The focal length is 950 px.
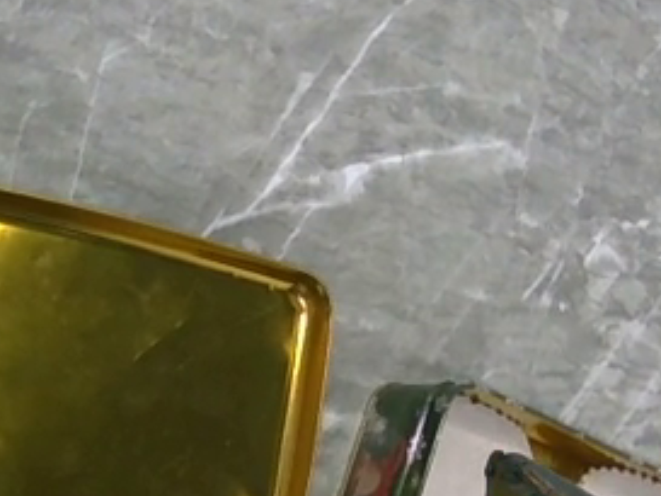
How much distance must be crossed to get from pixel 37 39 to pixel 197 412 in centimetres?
15.0

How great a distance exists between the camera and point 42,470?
326 mm

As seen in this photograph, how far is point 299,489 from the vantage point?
0.367m

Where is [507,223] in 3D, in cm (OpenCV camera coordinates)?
(7.9, -1.0, 44.0)

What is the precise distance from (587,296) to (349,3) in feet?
0.569

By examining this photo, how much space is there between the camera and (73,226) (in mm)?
343

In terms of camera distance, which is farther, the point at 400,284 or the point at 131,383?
the point at 400,284

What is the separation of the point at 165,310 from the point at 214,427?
0.159ft

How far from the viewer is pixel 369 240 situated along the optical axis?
0.404 meters

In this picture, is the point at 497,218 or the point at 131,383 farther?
the point at 497,218

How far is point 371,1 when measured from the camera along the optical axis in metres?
0.421

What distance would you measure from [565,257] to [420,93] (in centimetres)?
10.4

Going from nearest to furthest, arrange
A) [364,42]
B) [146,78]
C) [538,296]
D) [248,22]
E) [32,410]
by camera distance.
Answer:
1. [32,410]
2. [146,78]
3. [248,22]
4. [364,42]
5. [538,296]

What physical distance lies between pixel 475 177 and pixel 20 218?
20.2 cm

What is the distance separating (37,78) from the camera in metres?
0.347

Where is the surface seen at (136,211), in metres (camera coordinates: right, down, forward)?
(-0.074, -0.013, 0.358)

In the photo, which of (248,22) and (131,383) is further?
(248,22)

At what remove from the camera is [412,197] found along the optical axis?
418 mm

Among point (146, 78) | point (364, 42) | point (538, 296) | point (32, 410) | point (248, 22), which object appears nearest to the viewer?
point (32, 410)

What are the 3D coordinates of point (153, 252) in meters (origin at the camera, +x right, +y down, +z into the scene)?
(-0.067, 0.002, 0.357)

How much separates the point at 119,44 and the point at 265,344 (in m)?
0.127

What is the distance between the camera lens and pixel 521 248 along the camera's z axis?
1.450ft

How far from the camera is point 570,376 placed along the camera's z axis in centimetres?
44.6
